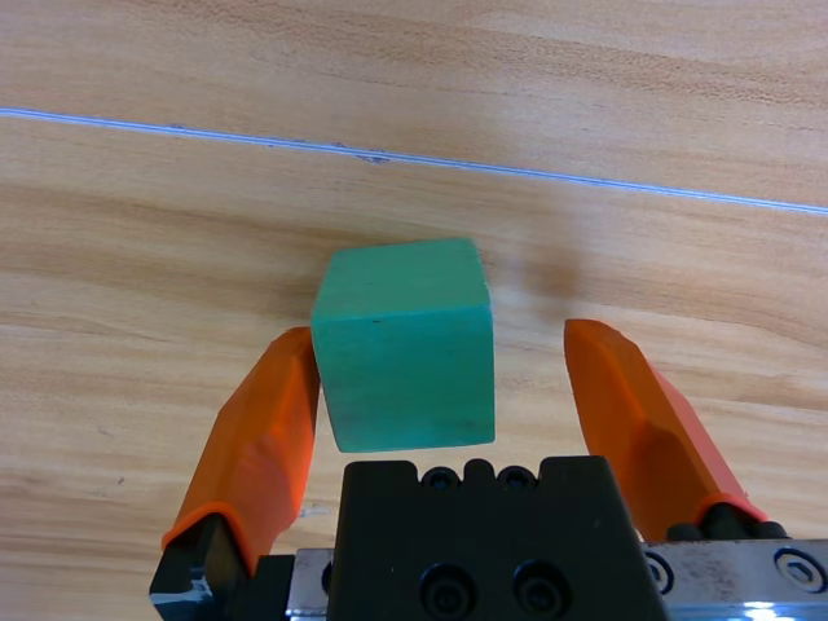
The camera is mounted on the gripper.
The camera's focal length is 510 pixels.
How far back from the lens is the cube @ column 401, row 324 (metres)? 0.109 m from the camera.
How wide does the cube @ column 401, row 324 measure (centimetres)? About 3.9 cm, judging by the image.
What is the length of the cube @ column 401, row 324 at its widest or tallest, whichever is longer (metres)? Maybe 0.055 m.
